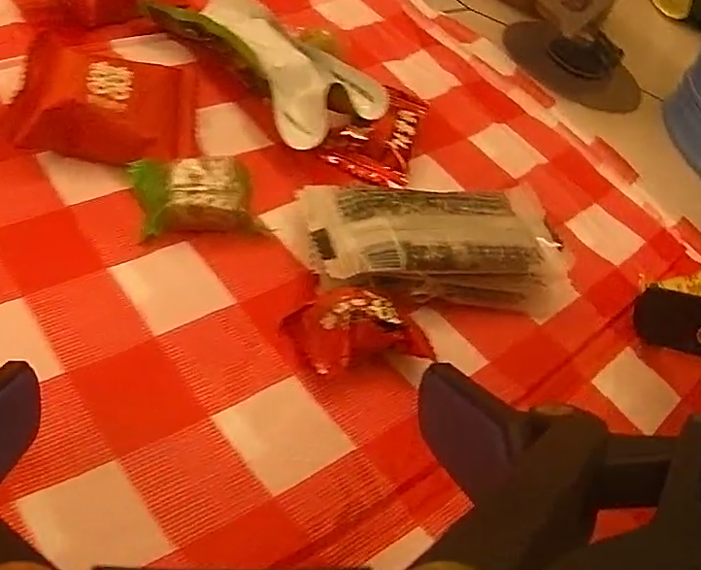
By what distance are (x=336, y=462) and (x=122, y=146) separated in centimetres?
12.1

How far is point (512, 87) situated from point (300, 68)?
12.4cm

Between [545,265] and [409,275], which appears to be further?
[545,265]

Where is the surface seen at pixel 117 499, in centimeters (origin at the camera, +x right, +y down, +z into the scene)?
(-5.2, 5.1, 15.8)

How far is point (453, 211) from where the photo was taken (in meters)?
0.23

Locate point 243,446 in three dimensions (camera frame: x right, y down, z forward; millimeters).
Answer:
(-26, 41, 178)

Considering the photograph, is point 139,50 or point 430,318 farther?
point 139,50

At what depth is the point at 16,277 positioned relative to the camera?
18.9 centimetres

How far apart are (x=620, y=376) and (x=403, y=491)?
94mm

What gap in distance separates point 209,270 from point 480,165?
130 mm

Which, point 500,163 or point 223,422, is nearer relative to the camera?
point 223,422

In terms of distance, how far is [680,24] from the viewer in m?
0.51

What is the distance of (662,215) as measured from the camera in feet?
1.00

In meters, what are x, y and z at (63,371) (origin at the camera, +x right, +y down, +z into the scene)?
(-0.073, 0.024, 0.175)

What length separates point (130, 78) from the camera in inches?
8.86

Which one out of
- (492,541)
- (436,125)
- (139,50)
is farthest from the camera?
(436,125)

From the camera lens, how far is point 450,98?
31.7 centimetres

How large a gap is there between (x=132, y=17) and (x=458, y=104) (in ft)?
0.49

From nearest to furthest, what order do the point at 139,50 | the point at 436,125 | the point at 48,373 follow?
the point at 48,373
the point at 139,50
the point at 436,125

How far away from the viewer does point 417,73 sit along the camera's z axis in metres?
0.32

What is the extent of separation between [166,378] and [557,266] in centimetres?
13.3

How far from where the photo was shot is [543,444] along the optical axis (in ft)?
0.32

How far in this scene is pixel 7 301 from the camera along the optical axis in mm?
183
